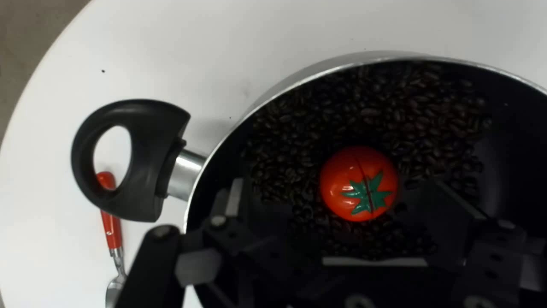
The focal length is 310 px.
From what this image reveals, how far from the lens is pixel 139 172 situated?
0.189 m

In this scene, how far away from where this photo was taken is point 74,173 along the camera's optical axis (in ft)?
0.625

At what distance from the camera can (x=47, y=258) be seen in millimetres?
373

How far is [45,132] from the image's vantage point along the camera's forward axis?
0.310 m

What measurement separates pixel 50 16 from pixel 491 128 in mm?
1191

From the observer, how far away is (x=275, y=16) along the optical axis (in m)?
0.250

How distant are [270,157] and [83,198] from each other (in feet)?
0.690

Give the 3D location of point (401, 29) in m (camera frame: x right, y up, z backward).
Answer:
(0.099, 0.096, -0.241)

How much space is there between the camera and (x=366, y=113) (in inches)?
9.64

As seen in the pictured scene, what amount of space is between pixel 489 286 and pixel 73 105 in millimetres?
336

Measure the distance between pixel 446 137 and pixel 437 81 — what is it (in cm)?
5.0

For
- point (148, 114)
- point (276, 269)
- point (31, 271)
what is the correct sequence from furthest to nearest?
point (31, 271)
point (148, 114)
point (276, 269)

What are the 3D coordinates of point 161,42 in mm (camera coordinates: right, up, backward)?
(-95, 96, -268)

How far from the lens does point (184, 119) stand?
184 mm

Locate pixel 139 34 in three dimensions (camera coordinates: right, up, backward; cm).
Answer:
(-11.3, 10.3, -26.8)

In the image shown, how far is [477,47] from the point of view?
9.35 inches

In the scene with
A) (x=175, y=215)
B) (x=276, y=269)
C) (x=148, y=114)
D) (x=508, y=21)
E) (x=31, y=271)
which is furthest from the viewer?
(x=31, y=271)

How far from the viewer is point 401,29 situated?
241 mm

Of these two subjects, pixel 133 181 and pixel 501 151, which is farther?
pixel 501 151

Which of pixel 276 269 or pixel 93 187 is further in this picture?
pixel 93 187

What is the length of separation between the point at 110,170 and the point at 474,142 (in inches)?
12.68

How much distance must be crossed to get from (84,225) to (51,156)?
3.24 inches

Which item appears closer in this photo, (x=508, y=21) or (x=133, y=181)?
(x=133, y=181)
